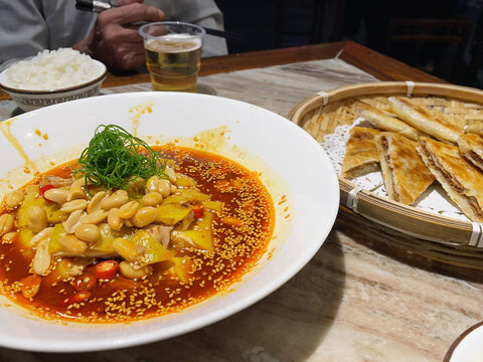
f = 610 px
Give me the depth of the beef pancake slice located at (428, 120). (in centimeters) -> Around 63.4 cm.
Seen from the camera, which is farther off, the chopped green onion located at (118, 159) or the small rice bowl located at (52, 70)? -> The small rice bowl, I'd say.
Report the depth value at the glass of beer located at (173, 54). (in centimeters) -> It's about 69.1 cm away.
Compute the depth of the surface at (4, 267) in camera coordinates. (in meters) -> Close to 0.466 m.
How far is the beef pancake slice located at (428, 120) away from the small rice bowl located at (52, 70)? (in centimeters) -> ~40.7 cm
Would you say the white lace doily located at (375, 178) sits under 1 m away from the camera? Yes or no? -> yes
